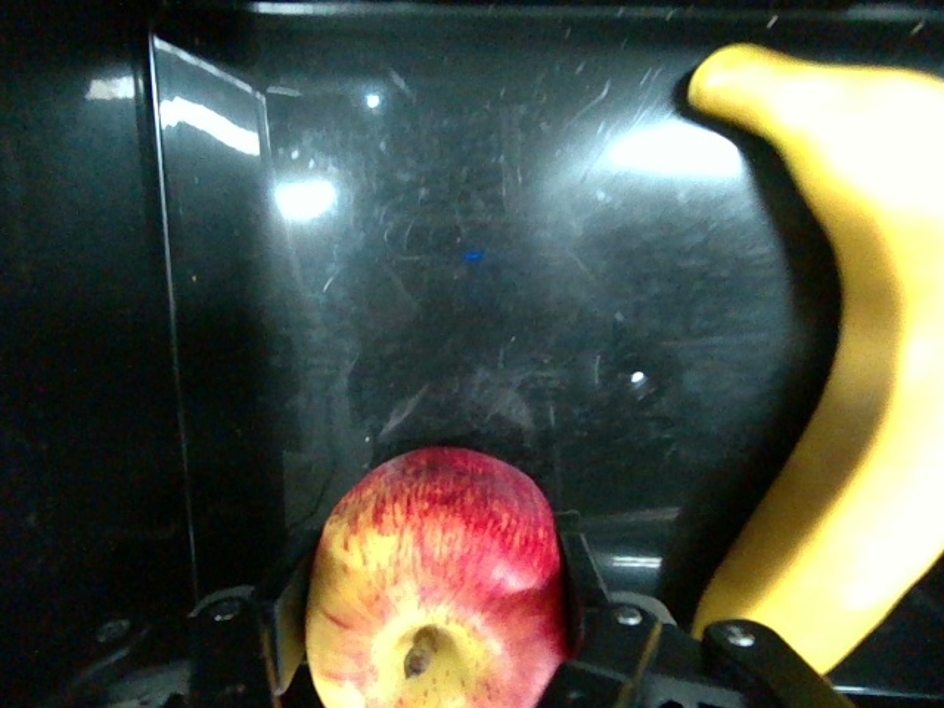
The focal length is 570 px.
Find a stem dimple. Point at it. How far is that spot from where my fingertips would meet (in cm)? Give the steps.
Where the fingertips would meet: at (440, 576), depth: about 16.4 cm
Stem dimple: at (418, 660), depth: about 12.7 cm
Forward = object depth - fingertip depth = 12.7 - 16.4 = -3.7 cm
Right of the fingertips: about -0.3 cm
Down from the fingertips: about 0.5 cm
Distance = sqrt(forward^2 + right^2 + down^2) = sqrt((-3.7)^2 + (-0.3)^2 + 0.5^2) = 3.7 cm
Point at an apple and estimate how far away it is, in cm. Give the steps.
Location: (437, 590)
Edges: (311, 577), (561, 577)
Apparent size = 561 - 311 = 250 px
True size: about 5.9 cm
Depth = focal length * true size / apparent size = 570 * 5.9 / 250 = 13.5 cm
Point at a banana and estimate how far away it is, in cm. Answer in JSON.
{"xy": [844, 531], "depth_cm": 15.0}
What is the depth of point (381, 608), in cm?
12.3
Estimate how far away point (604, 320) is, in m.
0.177
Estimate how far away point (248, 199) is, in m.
0.174
